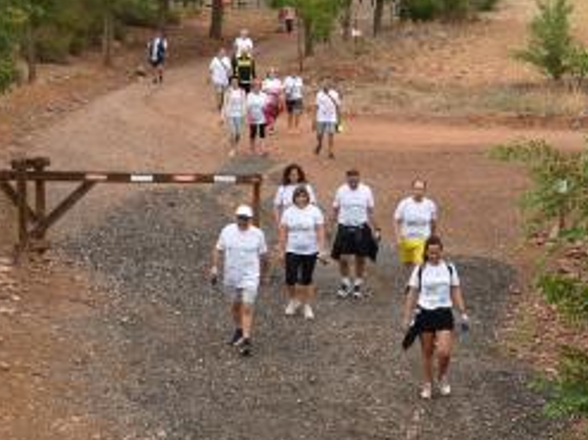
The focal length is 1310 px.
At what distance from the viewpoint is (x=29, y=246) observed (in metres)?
17.3

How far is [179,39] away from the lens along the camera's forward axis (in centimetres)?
5114

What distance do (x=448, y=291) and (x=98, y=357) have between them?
3.97 m

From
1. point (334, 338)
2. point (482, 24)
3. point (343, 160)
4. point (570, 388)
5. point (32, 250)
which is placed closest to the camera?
point (570, 388)

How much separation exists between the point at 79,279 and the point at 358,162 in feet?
32.7

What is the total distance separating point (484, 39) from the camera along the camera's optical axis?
52426 millimetres

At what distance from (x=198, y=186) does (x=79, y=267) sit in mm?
6242

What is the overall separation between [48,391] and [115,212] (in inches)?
323

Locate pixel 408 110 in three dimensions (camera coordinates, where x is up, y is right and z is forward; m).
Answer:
(2.80, 2.92, 33.42)

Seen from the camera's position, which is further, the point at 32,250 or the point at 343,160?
the point at 343,160

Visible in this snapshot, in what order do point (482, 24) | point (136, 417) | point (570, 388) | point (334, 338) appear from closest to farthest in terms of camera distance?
point (570, 388) < point (136, 417) < point (334, 338) < point (482, 24)

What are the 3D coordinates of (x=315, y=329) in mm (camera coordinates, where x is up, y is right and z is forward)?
(-1230, 239, 14796)

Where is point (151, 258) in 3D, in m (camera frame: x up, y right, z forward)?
(-0.53, -1.98, 18.15)

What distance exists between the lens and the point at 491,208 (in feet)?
72.6

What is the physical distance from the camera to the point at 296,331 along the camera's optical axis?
579 inches

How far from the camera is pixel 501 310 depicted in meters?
16.5

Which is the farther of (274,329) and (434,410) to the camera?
(274,329)

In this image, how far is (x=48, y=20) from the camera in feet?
132

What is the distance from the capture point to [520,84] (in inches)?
1524

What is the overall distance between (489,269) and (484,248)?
1433 millimetres

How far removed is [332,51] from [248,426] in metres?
35.0

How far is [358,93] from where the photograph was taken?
3612 centimetres

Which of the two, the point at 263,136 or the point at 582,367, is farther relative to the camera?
the point at 263,136
